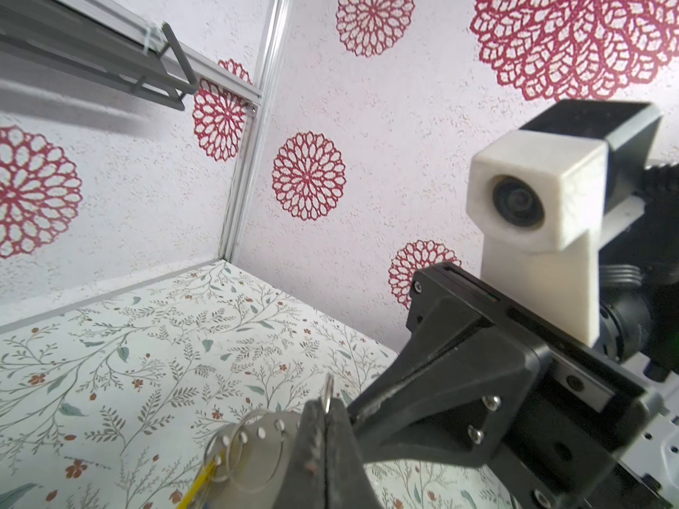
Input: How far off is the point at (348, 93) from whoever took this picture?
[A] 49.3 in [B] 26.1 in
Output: [B]
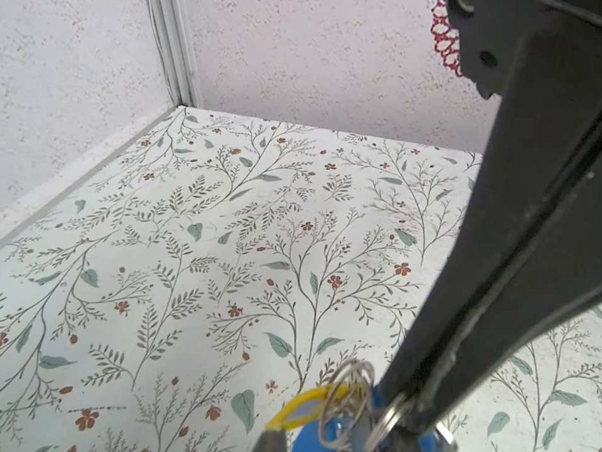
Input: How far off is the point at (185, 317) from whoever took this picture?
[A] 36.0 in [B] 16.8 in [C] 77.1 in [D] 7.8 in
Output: [B]
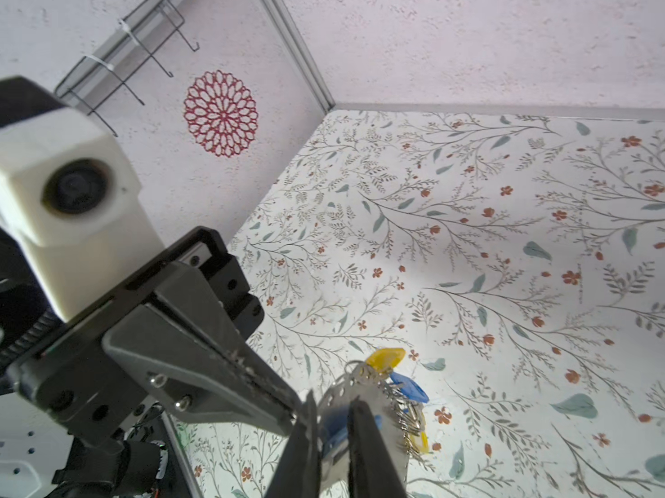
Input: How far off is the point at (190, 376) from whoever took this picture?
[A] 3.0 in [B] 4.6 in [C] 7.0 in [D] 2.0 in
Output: [B]
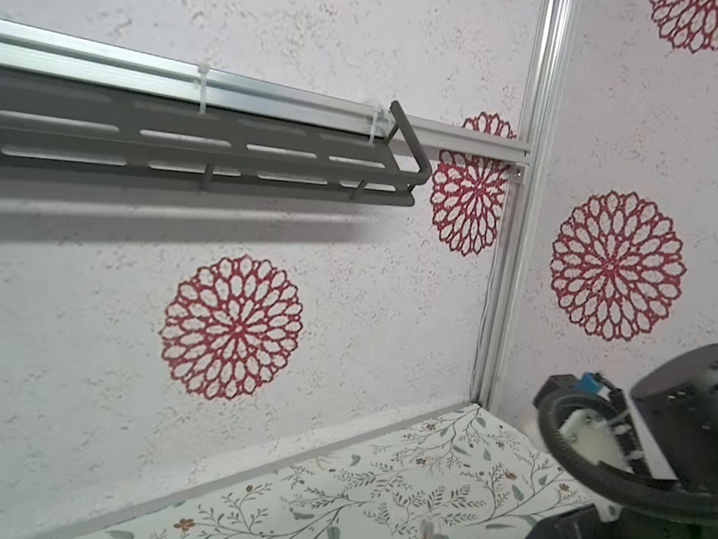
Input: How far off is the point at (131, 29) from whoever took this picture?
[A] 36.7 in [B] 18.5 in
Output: [B]
